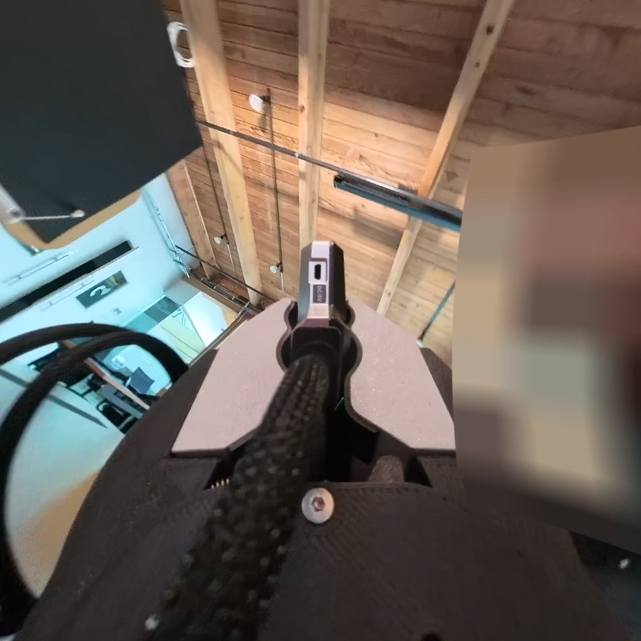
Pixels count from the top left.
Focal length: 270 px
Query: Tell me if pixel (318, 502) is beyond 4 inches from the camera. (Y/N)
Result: N.
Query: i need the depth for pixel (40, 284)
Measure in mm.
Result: About 3881 millimetres.
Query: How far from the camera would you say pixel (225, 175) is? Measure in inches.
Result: About 134.7 inches.
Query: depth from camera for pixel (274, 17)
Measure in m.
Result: About 2.269 metres.
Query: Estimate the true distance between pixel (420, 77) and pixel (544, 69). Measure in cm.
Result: About 76.8 centimetres.
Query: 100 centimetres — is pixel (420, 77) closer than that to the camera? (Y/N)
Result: N.
